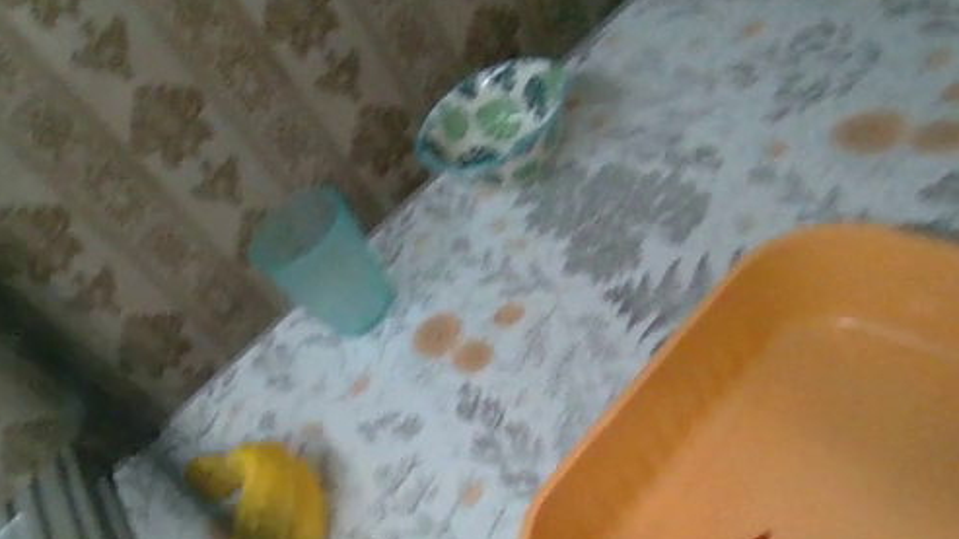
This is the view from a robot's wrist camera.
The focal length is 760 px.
Query: Which half of the photo could be discarded by mistake without losing the cup, left or right?
A: right B: left
Result: A
Query: If you covered the right half of this photo with your hand, would most of the cup still be visible?
A: yes B: no
Result: A
